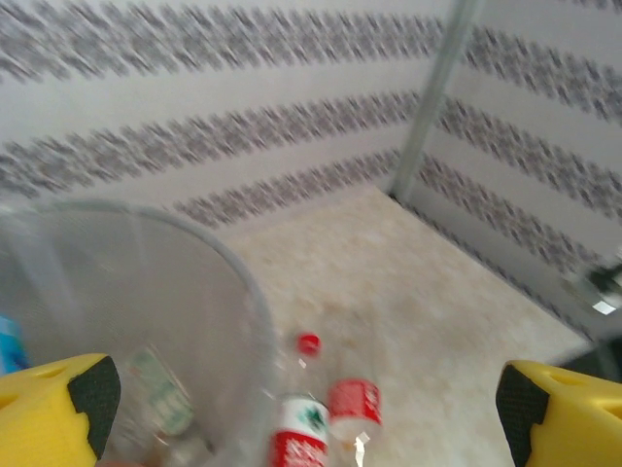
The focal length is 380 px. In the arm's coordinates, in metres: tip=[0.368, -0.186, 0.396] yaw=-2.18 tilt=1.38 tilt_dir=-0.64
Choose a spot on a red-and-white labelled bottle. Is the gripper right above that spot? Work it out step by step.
Red-and-white labelled bottle: at (301, 435)
Where the gripper would land: below the picture
Gap right in the picture ≈ 0.050 m
Gap up in the picture ≈ 0.137 m
Picture right, in the arm's axes = (cos(yaw), sin(yaw)) = (cos(-2.18), sin(-2.18)) = (-0.572, -0.820)
Picture up, in the arm's axes = (-sin(yaw), cos(yaw)) = (0.820, -0.572)
Move = gap right × picture right + gap up × picture up = 0.050 × (-0.572, -0.820) + 0.137 × (0.820, -0.572) = (0.084, -0.119) m
Target = tip + move = (0.368, -0.186) + (0.084, -0.119) = (0.452, -0.305) m
Length of the move = √(0.084² + (-0.119)²) = 0.146 m
Lined up (within 0.02 m)? 0.146 ≥ 0.02, so no
